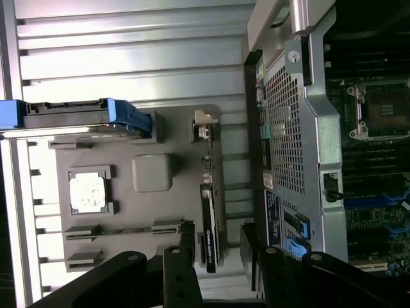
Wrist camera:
Find out if the gpu seen at (209, 218) is farther than 41 cm from the camera
Answer in JSON. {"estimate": false}
If I'm looking through this camera, how far away is the spot at pixel (145, 149)? Report lengths in centimeters. No need to be exact. Answer in JSON. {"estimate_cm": 33}
Camera distance of the spot at pixel (239, 59)? Report lengths in centimeters. No need to be exact. Answer in JSON. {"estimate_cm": 33}
What depth would a depth sensor at the camera report for the spot at pixel (155, 26)? Report lengths in centimeters. No need to be exact. Answer in JSON. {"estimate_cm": 33}
In this image, is the spot at pixel (328, 40) over 50 cm away from the camera? Answer in JSON. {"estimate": false}
